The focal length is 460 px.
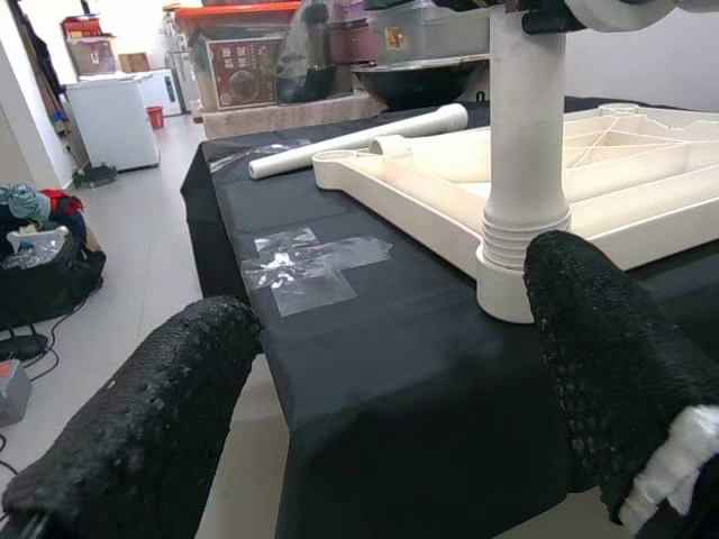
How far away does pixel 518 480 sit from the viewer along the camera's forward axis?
0.257 metres

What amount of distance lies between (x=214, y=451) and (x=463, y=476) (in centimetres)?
20.4

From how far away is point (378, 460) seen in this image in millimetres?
228

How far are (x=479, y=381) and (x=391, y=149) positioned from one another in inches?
14.31

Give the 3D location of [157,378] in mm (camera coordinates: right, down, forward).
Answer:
(-30, 17, 67)

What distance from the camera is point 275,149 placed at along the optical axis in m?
0.731

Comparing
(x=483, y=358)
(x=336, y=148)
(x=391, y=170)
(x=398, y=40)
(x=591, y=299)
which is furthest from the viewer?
(x=398, y=40)

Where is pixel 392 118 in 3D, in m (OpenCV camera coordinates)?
(0.064, -0.300, 0.917)

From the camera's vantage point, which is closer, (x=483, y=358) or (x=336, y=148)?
(x=483, y=358)

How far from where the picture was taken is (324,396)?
0.787 feet

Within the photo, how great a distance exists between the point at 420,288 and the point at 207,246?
70.5 cm

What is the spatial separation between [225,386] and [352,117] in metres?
1.486

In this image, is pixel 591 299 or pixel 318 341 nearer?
pixel 591 299

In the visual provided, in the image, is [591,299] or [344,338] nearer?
[591,299]

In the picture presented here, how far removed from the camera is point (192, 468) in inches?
2.76

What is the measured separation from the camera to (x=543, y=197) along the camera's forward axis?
250mm

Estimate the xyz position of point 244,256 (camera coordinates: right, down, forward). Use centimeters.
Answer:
(-10.3, -0.9, 40.3)

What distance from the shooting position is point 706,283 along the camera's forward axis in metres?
0.290

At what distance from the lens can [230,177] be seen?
2.095 feet

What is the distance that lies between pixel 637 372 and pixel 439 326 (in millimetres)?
224

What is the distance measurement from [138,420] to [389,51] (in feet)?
4.494

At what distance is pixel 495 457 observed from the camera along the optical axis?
249mm

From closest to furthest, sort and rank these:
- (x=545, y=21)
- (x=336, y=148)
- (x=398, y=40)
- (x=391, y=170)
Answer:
(x=545, y=21) < (x=391, y=170) < (x=336, y=148) < (x=398, y=40)
